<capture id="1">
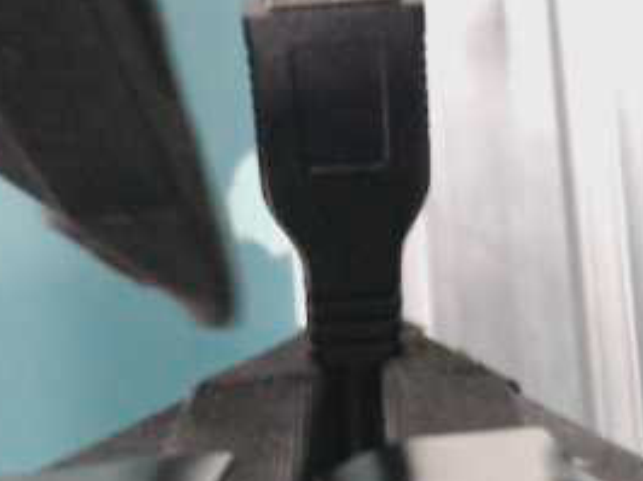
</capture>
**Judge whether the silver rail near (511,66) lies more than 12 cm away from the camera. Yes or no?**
Yes.

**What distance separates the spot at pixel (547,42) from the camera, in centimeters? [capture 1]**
The camera is 24.2 cm from the spot at pixel (547,42).

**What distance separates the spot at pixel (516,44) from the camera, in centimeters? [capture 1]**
24.1 cm, roughly.

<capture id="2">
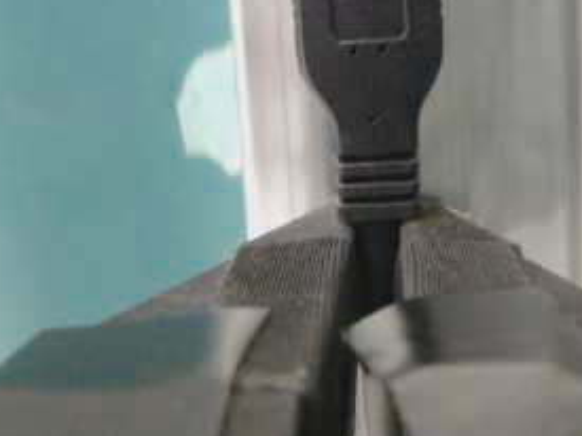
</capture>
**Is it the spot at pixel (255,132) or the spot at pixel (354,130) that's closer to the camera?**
The spot at pixel (354,130) is nearer the lens.

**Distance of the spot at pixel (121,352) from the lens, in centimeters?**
Maybe 10.0 cm.

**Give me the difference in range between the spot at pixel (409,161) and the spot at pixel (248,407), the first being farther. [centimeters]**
Roughly 4.6 cm farther from the camera.

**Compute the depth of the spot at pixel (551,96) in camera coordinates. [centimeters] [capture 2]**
Somewhere near 17.9 cm.

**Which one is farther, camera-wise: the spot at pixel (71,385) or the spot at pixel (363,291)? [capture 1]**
That's the spot at pixel (71,385).

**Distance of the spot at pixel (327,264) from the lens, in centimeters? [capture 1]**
Approximately 13.2 cm.

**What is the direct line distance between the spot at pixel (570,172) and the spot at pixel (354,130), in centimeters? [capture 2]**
About 5.4 cm, straight-line.

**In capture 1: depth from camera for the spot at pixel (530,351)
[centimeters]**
Close to 23.5 cm.

